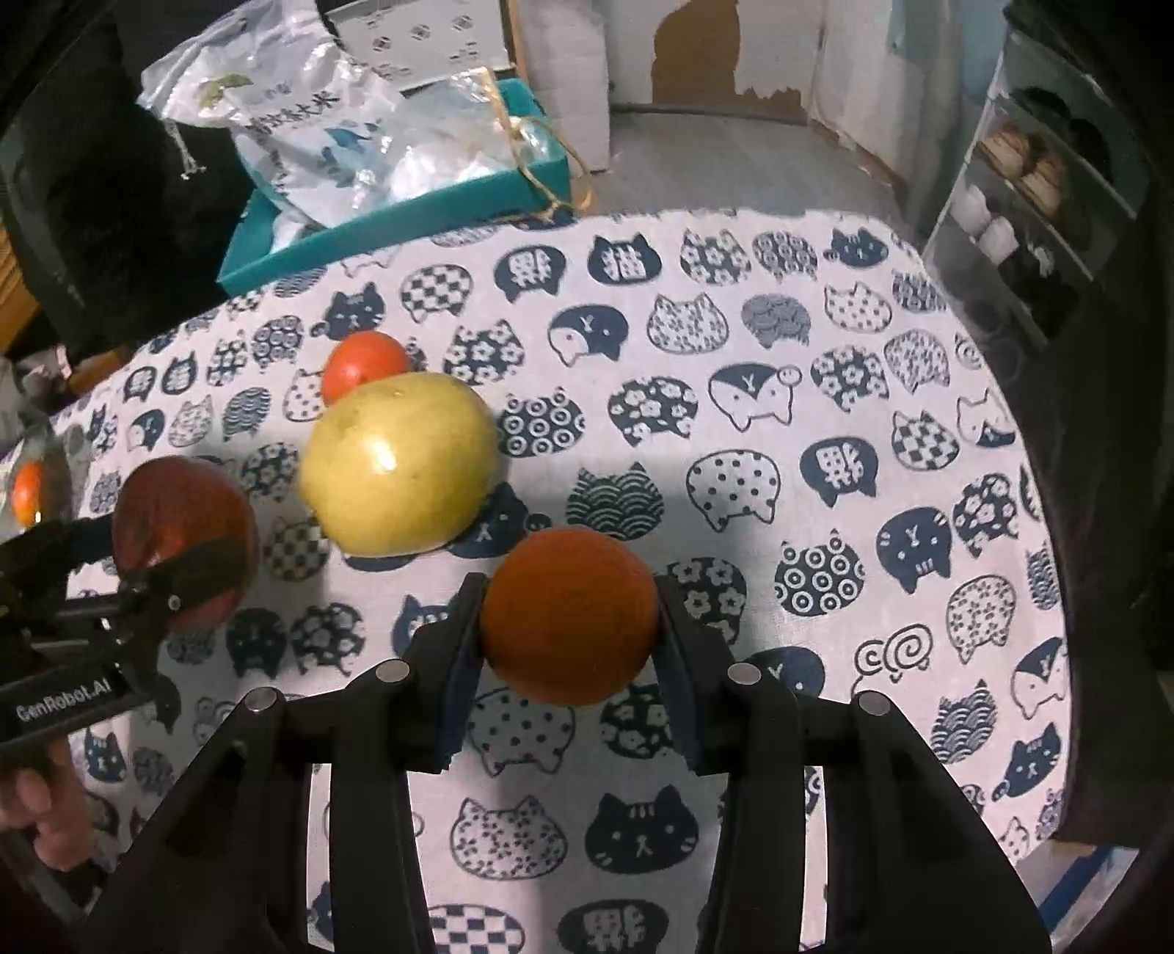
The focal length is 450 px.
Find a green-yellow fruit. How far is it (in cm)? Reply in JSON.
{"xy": [401, 461], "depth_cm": 14.1}
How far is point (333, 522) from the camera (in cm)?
14.4
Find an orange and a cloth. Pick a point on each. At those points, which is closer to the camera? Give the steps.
Orange: at (569, 610), depth ≈ 9.1 cm
Cloth: at (764, 402), depth ≈ 19.7 cm
Depths: 9.1 < 19.7
Answer: orange
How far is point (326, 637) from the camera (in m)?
0.17
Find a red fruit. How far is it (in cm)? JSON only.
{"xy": [193, 505], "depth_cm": 12.0}
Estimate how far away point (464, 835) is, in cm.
12.6
